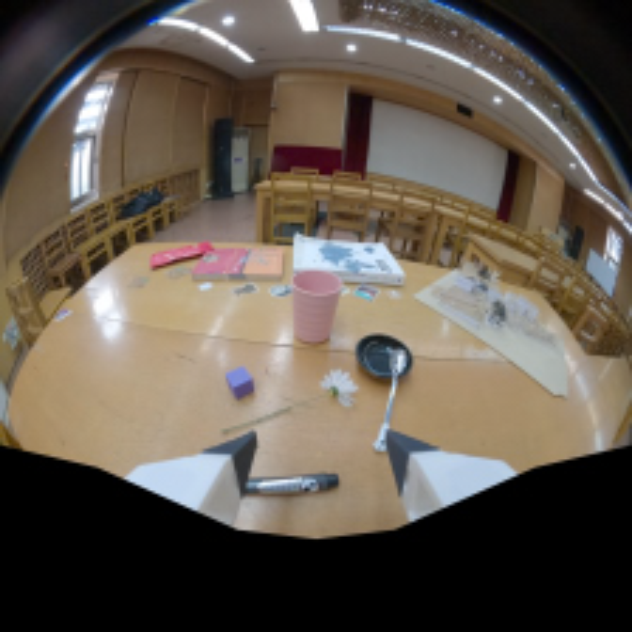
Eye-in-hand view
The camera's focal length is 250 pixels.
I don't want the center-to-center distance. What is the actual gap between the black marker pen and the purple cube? 120 mm.
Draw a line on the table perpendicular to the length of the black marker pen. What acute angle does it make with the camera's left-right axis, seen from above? 80°.
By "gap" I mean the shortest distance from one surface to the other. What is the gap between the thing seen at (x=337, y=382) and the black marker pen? 109 mm.
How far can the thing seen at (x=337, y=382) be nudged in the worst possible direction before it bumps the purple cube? 97 mm.
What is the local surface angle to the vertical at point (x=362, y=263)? 87°.
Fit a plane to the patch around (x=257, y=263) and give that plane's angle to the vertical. 89°.
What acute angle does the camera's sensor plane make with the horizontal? 53°.
